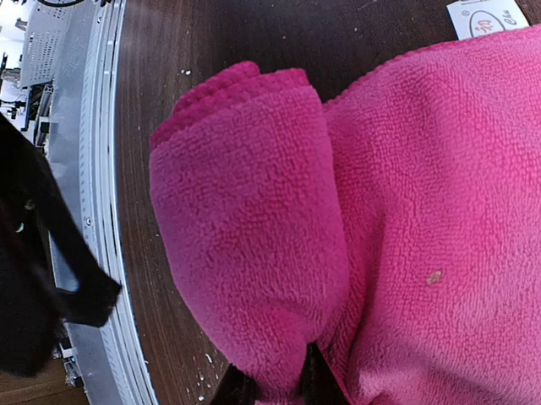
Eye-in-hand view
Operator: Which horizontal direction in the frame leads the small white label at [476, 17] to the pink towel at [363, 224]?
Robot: Left
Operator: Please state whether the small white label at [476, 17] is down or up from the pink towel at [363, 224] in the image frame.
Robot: Up
